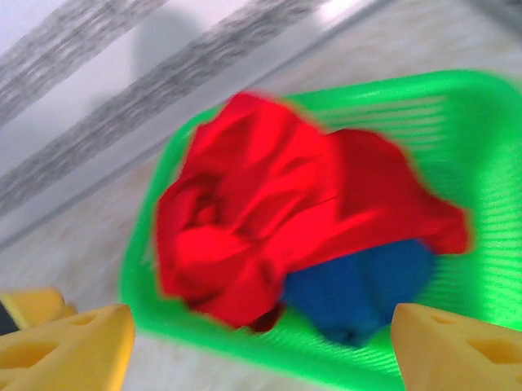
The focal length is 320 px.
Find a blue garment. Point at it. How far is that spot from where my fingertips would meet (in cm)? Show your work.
Where the fingertips would meet: at (263, 320), depth ≈ 9.3 cm
Blue garment: at (359, 285), depth ≈ 25.6 cm
Ahead = object depth − fingertip depth = 25.6 − 9.3 = 16.3 cm
Right of the fingertips ≈ 7.8 cm
Down from the fingertips ≈ 3.4 cm
Distance = √(ahead² + right² + down²) = √(16.3² + 7.8² + 3.4²) = 18.4 cm
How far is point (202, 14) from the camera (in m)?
0.46
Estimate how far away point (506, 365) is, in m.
0.06
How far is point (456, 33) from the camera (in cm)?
39.9
